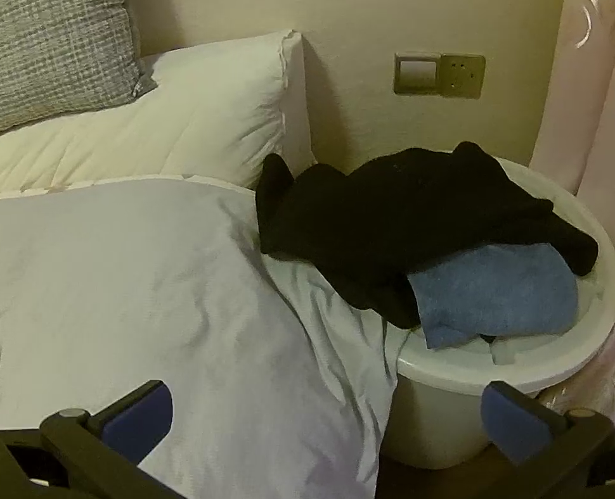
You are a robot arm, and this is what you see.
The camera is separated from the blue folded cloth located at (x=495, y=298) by 53 centimetres.
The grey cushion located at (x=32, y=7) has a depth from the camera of 54 centimetres.
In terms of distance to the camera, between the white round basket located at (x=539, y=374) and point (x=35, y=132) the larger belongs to point (x=35, y=132).
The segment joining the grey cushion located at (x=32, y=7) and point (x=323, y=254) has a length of 55 centimetres.
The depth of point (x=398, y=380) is 60 centimetres.
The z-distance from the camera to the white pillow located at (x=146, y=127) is 64 centimetres.
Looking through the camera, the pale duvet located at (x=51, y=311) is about 52 centimetres away.
